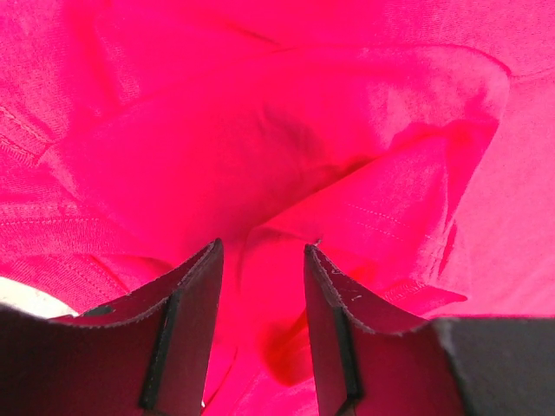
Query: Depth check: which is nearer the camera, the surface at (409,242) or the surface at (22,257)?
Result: surface at (22,257)
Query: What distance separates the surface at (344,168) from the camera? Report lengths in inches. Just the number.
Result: 6.2
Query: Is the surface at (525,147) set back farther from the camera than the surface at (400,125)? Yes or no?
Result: yes
